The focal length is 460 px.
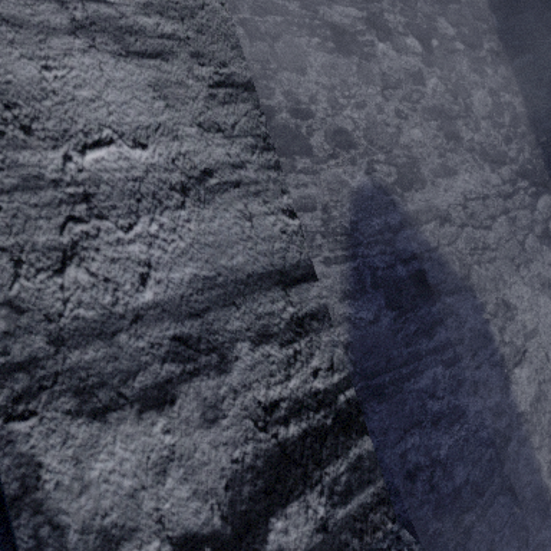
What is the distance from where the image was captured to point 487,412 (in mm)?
2787

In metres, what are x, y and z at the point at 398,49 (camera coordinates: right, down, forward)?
(0.85, -1.57, 3.05)

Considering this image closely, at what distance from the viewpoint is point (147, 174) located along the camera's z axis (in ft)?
2.78

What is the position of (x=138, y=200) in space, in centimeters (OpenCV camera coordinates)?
(-24, -14, 83)

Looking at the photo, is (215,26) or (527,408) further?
(527,408)

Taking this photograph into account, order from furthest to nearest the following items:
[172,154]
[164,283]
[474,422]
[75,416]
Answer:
[474,422]
[172,154]
[164,283]
[75,416]

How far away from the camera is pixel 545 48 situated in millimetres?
3680

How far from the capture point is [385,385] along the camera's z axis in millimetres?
2404

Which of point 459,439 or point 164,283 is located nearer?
point 164,283

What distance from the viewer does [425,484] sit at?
2.42 meters

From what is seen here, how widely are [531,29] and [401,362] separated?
3271mm

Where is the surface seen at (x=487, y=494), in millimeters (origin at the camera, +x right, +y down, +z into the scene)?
(1220, 1250, 2646)

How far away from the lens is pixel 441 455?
252cm

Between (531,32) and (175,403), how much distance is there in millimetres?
4457

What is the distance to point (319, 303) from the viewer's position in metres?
0.98

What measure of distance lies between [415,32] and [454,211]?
4.51 ft

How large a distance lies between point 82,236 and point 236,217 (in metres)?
0.29

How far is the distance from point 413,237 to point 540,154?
2025 mm

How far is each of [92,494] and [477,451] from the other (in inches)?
100

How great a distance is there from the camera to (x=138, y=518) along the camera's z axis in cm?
72

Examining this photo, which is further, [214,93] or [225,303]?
[214,93]

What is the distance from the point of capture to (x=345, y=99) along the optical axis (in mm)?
2667

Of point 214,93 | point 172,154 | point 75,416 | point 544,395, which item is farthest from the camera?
point 544,395
